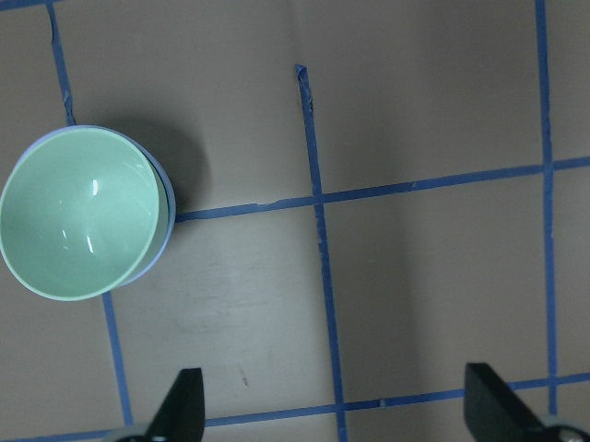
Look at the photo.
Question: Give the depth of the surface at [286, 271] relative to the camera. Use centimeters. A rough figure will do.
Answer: 46 cm.

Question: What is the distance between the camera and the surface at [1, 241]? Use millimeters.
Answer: 367 mm.

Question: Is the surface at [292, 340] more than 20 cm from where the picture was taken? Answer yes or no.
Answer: Yes.

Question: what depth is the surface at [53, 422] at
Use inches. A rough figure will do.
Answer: 19 in.

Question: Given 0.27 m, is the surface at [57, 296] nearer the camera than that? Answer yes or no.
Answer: No.

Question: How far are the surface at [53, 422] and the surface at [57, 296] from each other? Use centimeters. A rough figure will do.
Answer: 22 cm.

